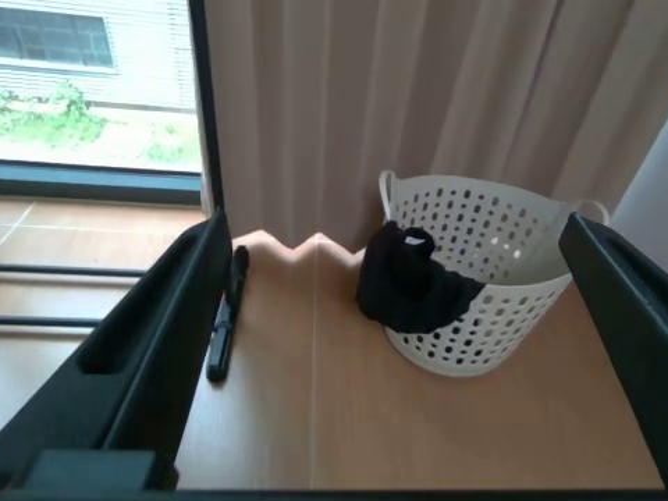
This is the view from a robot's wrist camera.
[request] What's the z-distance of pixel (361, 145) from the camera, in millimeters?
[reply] about 1044 mm
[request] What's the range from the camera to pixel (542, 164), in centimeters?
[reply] about 110.7 cm
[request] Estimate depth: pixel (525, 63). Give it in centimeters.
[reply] about 90.5 cm
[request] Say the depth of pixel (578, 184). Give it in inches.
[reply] about 45.5 in
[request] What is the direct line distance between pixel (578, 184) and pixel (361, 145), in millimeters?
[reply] about 604 mm
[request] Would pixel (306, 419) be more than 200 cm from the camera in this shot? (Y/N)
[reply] N
